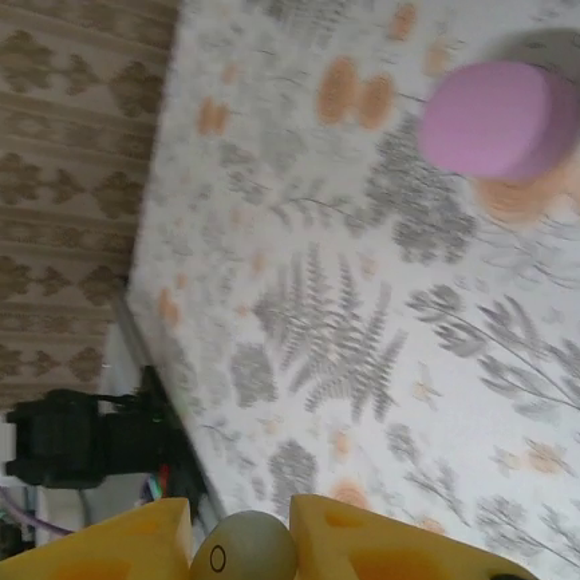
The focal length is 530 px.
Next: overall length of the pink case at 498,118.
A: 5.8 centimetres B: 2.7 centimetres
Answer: A
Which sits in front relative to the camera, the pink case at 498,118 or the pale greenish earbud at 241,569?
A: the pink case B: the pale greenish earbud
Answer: B
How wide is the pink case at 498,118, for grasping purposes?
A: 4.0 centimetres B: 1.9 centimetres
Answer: A
